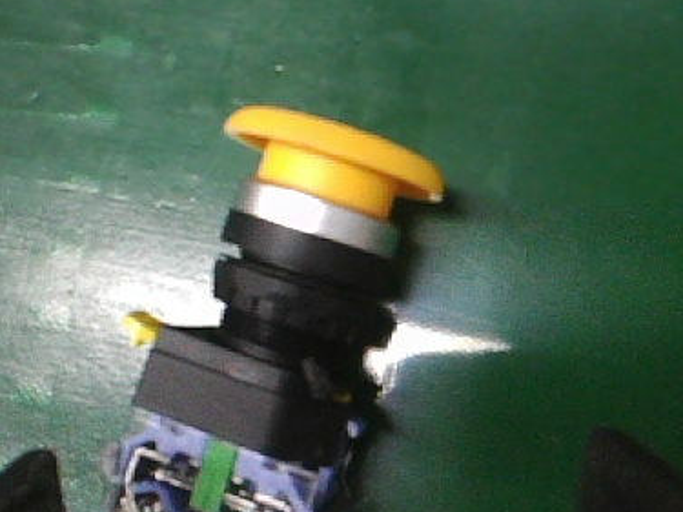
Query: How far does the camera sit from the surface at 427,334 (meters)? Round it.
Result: 0.16 meters
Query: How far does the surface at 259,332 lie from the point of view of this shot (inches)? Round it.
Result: 6 inches
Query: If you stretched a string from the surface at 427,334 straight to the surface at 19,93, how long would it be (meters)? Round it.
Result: 0.10 meters
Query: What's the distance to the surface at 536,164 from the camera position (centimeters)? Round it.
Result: 17 centimeters
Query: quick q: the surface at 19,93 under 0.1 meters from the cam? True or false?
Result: False
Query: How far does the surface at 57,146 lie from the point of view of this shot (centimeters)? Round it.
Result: 18 centimeters
